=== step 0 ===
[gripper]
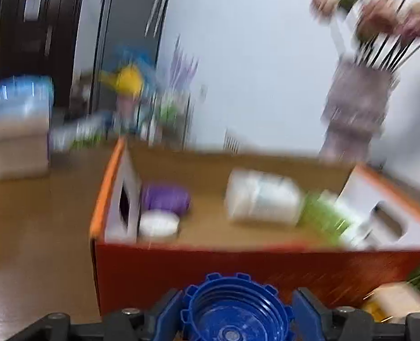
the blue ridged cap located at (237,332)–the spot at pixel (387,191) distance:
328 mm
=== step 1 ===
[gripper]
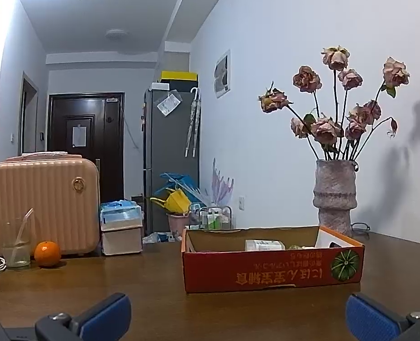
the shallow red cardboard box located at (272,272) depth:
535 mm
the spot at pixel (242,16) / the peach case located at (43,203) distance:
2100 mm
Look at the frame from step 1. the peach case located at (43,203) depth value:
727 mm
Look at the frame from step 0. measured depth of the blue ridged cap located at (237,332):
132 mm
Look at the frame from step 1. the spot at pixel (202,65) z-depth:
3444 mm
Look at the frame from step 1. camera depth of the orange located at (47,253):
661 mm
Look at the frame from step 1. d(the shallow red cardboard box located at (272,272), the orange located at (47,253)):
476 mm
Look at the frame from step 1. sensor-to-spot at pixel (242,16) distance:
2325 mm
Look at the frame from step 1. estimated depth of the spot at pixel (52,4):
3005 mm
